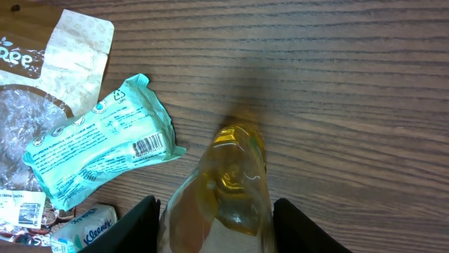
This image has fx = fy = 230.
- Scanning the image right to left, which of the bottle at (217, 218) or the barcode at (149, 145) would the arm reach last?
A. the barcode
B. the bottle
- A. the barcode
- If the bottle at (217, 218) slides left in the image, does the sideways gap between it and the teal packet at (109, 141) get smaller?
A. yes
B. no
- A. yes
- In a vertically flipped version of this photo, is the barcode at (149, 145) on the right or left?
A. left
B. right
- A. left
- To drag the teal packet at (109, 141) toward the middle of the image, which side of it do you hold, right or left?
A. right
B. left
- A. right
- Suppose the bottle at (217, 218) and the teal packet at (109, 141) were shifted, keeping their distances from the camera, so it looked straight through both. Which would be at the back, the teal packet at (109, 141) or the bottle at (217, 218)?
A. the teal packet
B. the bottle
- A. the teal packet
